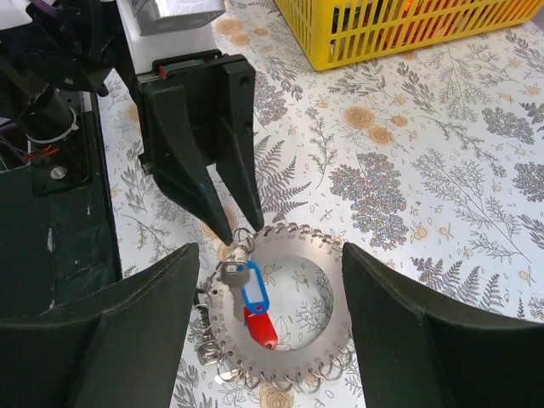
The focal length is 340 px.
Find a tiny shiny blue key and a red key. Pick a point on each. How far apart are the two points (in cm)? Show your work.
Tiny shiny blue key: at (253, 291), depth ≈ 29.2 cm
Red key: at (261, 329), depth ≈ 30.2 cm
Difference in the image plane ≈ 3.8 cm
Depth difference = 30.2 − 29.2 = 1.0 cm
Distance = √(difference in the image plane² + depth difference²) = √(3.8² + 1.0²) = 3.9 cm
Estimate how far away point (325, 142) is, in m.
0.434
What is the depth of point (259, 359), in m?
0.299
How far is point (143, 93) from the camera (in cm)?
20.9
